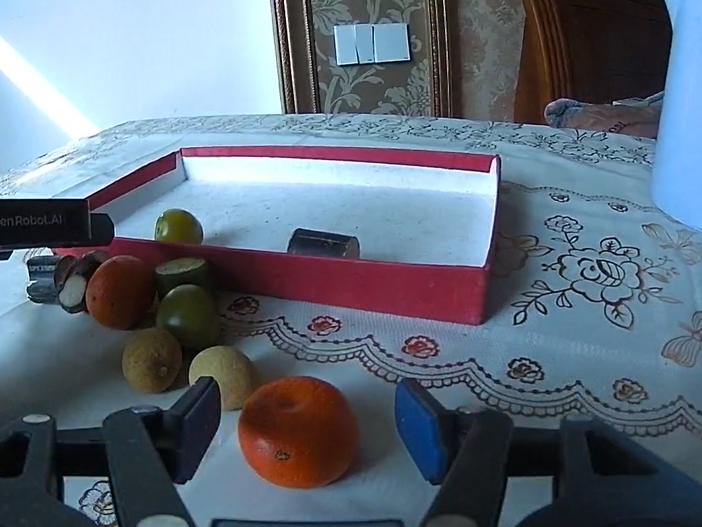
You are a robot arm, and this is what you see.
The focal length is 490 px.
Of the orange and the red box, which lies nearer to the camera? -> orange
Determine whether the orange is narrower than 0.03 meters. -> no
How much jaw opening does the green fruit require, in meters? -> 0.035
